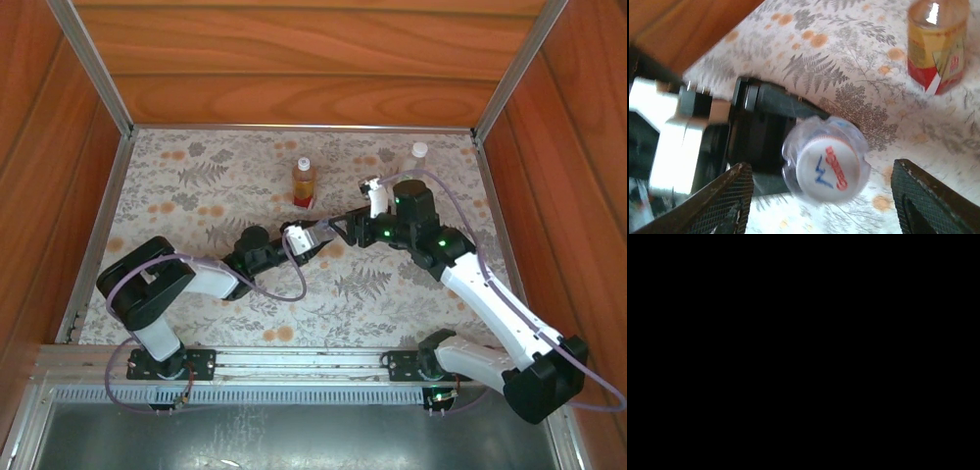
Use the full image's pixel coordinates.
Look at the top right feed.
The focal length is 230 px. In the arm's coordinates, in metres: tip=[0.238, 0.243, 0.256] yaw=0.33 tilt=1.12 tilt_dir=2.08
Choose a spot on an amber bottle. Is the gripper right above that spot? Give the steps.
Amber bottle: pixel (937, 34)
Where the gripper would land: (834, 180)
Gap right in the image ≈ 0.098 m
Gap up in the image ≈ 0.172 m
Image right, in the arm's axes = (cos(yaw), sin(yaw)) = (cos(0.33), sin(0.33)) = (0.946, 0.324)
Image up, in the arm's axes = (-sin(yaw), cos(yaw)) = (-0.324, 0.946)
Move = gap right × image right + gap up × image up = 0.098 × (0.946, 0.324) + 0.172 × (-0.324, 0.946) = (0.037, 0.194) m
Goal = tip + move = (0.238, 0.243) + (0.037, 0.194) = (0.275, 0.437) m
Distance to move = √(0.037² + 0.194²) = 0.197 m
Lined up (within 0.02 m)? 0.197 ≥ 0.02, so no
